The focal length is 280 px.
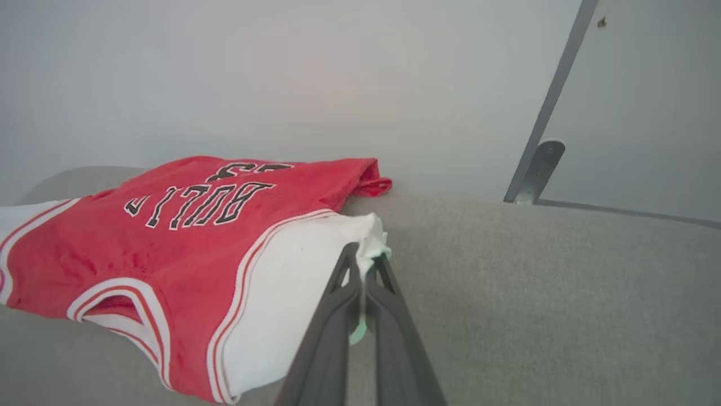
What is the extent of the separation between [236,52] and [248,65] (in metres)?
0.023

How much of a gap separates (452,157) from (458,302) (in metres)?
0.307

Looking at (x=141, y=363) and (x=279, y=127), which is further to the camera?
(x=279, y=127)

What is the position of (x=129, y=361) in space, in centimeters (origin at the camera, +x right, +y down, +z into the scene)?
(-19.6, 13.5, 22.8)

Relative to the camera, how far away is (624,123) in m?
0.424

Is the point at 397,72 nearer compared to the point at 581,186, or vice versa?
the point at 397,72

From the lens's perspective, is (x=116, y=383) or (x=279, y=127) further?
(x=279, y=127)

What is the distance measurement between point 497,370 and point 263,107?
478 millimetres

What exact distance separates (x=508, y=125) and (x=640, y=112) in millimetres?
208

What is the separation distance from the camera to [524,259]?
25.1 centimetres

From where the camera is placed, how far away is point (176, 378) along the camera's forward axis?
181 millimetres

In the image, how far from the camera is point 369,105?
0.429 meters

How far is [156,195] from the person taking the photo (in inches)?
12.58

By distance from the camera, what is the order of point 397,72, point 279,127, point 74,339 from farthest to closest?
point 279,127 > point 397,72 > point 74,339

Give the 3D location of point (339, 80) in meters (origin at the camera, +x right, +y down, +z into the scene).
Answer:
(-0.029, -0.177, 0.404)

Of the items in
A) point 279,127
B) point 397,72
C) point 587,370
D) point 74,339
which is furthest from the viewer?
point 279,127

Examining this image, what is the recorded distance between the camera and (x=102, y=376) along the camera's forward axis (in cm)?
22.2

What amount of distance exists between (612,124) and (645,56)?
114 millimetres

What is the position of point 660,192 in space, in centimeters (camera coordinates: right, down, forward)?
(58.1, -2.1, 51.3)

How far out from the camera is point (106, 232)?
27.5cm

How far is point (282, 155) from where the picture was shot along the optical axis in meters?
0.566

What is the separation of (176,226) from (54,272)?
0.371 ft

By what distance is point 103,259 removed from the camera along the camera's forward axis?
10.08 inches
